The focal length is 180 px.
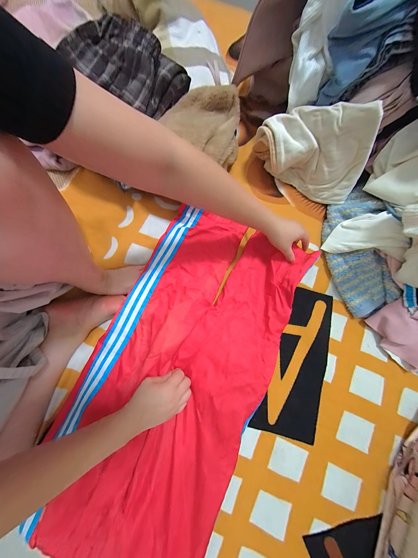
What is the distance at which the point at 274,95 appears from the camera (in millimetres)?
504

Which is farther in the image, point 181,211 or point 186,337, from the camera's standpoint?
point 181,211

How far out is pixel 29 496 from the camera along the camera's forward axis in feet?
0.714

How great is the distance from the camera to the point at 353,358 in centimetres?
39.6

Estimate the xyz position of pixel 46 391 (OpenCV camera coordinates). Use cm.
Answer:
(-33.8, 23.3, 36.7)

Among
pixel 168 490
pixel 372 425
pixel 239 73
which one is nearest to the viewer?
pixel 168 490

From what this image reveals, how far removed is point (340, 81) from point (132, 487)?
0.837m

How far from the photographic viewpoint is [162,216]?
0.476m

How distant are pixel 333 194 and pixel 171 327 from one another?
1.666ft

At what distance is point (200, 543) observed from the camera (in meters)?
0.308

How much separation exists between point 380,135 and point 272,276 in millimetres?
376

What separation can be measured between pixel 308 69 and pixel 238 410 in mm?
694

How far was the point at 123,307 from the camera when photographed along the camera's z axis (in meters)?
0.404

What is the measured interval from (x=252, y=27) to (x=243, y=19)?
29.0cm

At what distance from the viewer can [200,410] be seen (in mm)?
355

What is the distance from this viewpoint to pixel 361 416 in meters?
0.373

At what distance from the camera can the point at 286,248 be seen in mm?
371

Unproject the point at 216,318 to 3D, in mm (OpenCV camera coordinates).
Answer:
(17, 89, 391)

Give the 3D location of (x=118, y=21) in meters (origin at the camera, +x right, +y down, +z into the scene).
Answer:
(-0.195, -0.550, 0.377)

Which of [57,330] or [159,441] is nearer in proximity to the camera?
[159,441]

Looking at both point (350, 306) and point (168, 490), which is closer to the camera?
point (168, 490)

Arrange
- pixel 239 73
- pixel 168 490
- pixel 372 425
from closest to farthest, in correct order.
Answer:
pixel 168 490
pixel 372 425
pixel 239 73

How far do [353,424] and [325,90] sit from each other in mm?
698
